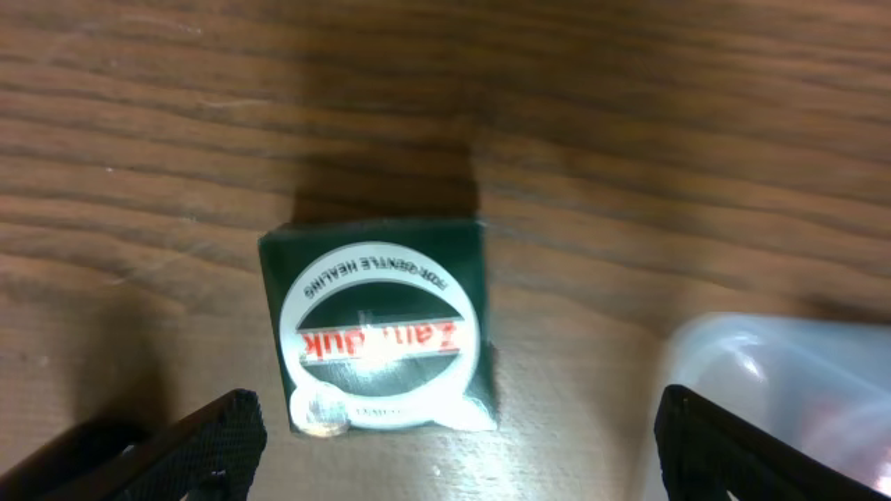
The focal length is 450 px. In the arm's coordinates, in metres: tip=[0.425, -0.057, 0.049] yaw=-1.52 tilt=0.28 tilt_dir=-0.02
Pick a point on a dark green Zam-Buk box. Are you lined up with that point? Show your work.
Dark green Zam-Buk box: pixel (376, 284)
Going straight down, the gripper lands at: (443, 350)
Error right in the image ≈ -0.018 m
Error up in the image ≈ 0.019 m
Image right, in the arm's axes = (cos(yaw), sin(yaw)) = (cos(-1.52), sin(-1.52)) = (0.051, -0.999)
Image up, in the arm's axes = (-sin(yaw), cos(yaw)) = (0.999, 0.051)
Move = error right * image right + error up * image up = -0.018 * (0.051, -0.999) + 0.019 * (0.999, 0.051) = (0.018, 0.019) m
New position = tip + move = (0.425, -0.057) + (0.018, 0.019) = (0.443, -0.038) m
Distance to move = sqrt(0.018^2 + 0.019^2) = 0.026 m
Lined up (within 0.02 m)? 0.026 >= 0.02, so no
